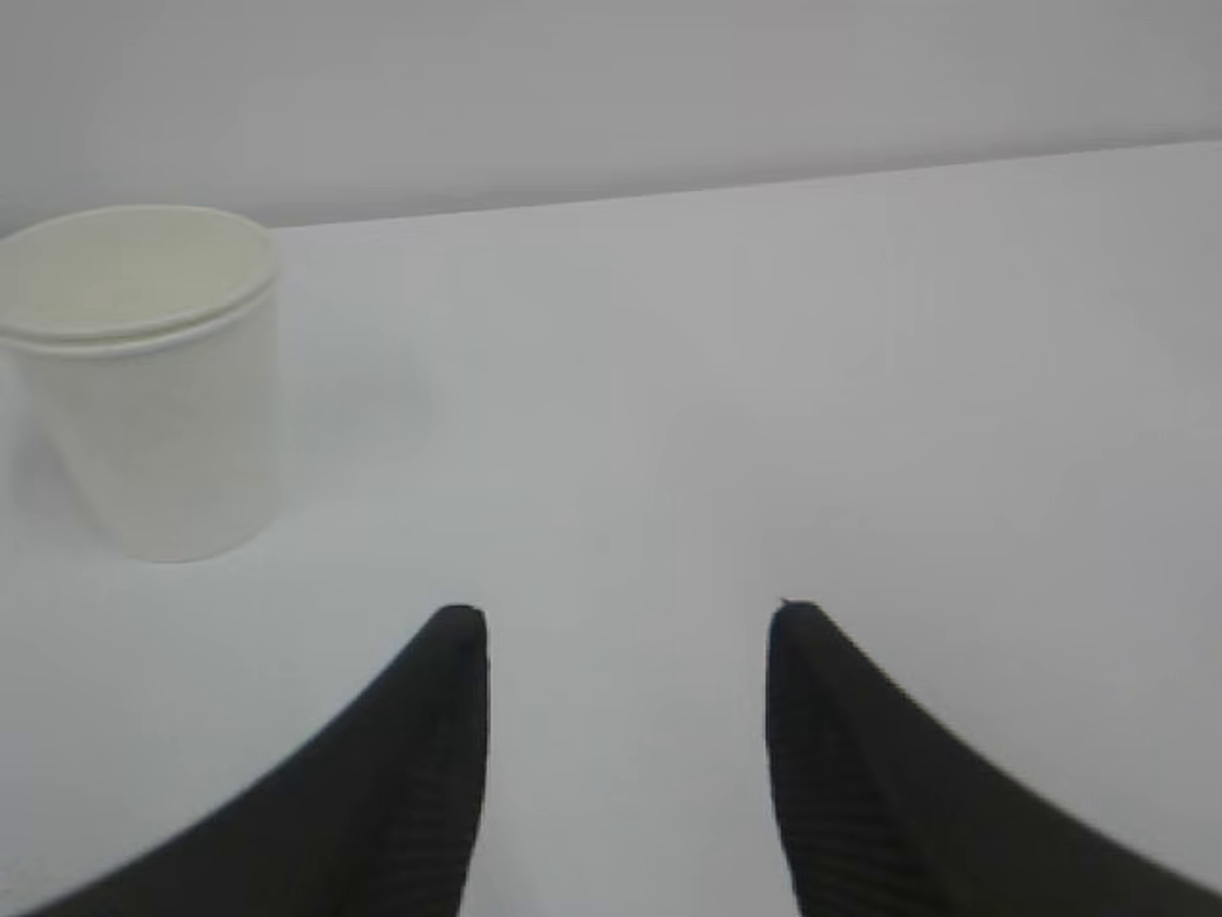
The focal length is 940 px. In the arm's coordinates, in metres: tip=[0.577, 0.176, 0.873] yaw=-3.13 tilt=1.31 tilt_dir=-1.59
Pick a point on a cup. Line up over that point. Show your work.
Cup: pixel (149, 379)
Going straight down, the gripper lands: below the picture
Offset right in the picture ≈ -0.113 m
Offset up in the picture ≈ 0.117 m
Picture right, in the arm's axes = (cos(yaw), sin(yaw)) = (cos(-3.13), sin(-3.13)) = (-1.000, -0.012)
Picture up, in the arm's axes = (-sin(yaw), cos(yaw)) = (0.012, -1.000)
Move = offset right * picture right + offset up * picture up = -0.113 * (-1.000, -0.012) + 0.117 * (0.012, -1.000) = (0.114, -0.116) m
Goal = tip + move = (0.577, 0.176) + (0.114, -0.116) = (0.691, 0.060) m
Distance to move = sqrt(0.114^2 + (-0.116)^2) = 0.163 m
Already lined up (within 0.02 m)? 0.163 >= 0.02, so no
